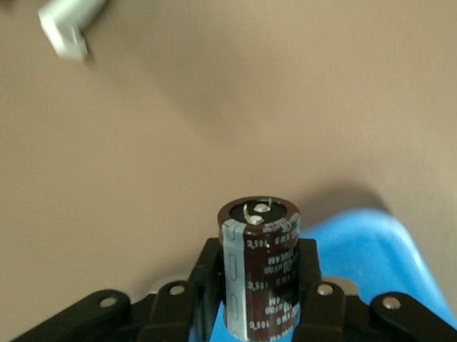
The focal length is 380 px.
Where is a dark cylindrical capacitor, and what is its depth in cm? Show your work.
Location: (257, 224)
Edges: (258, 197), (258, 341)
Size in pixels = 341 - 197 = 144 px
Real size ~ 5.0 cm
Depth = focal length * real size / size in pixels = 380 * 5.0 / 144 = 13.2 cm
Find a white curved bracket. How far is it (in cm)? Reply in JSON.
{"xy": [70, 12], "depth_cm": 25.0}
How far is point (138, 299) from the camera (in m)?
0.32
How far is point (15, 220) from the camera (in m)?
0.31
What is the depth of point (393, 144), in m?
0.28
